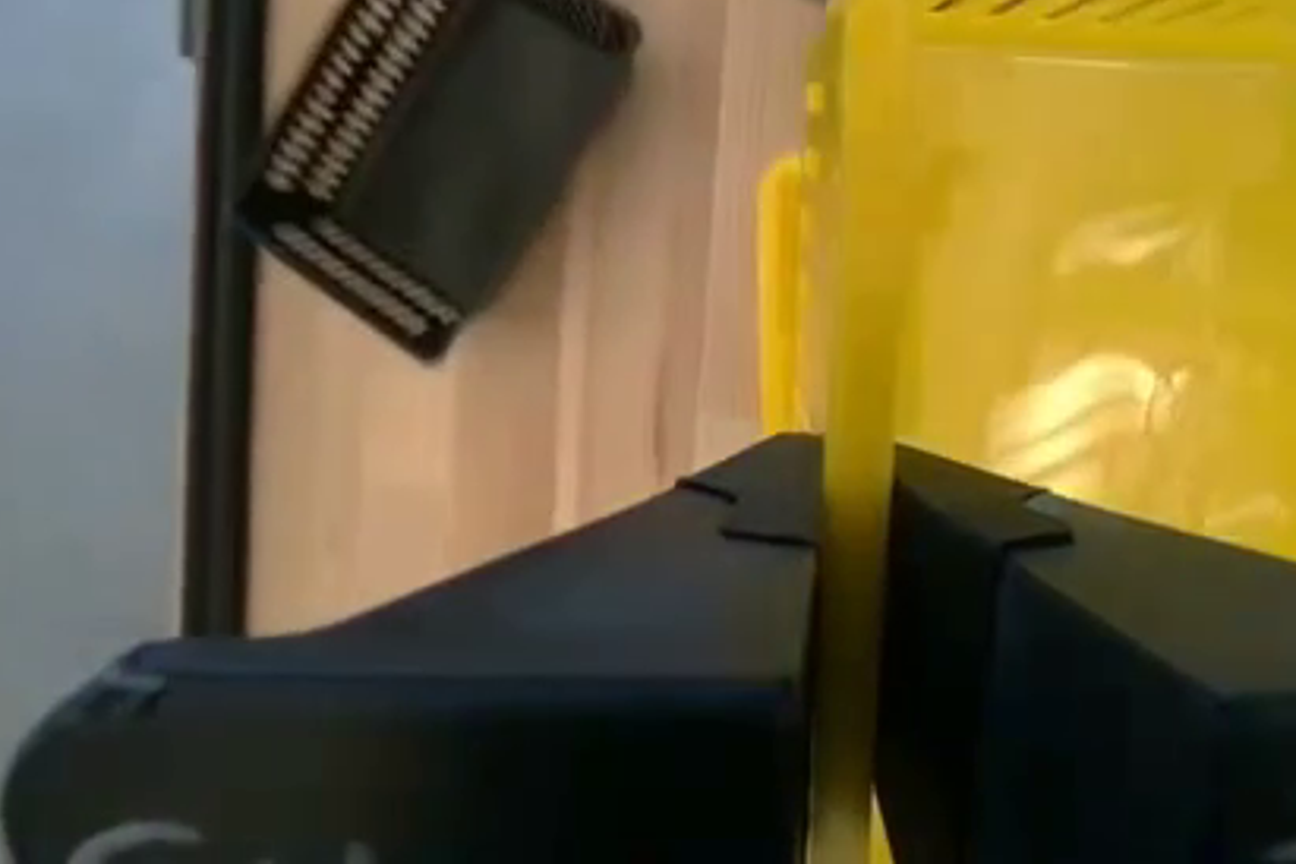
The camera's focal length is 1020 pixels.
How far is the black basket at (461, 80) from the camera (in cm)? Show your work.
Physical span ≈ 11.1 cm
Edge pixels: (317, 59), (552, 200)
Span in the image = √((552 − 317)² + (200 − 59)²) = 274 px
Distance = focal length × physical span / span in the image = 1020 × 11.1 / 274 = 41.3 cm
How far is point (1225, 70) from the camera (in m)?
0.162
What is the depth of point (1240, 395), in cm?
16.9
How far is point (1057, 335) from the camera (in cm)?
16.6
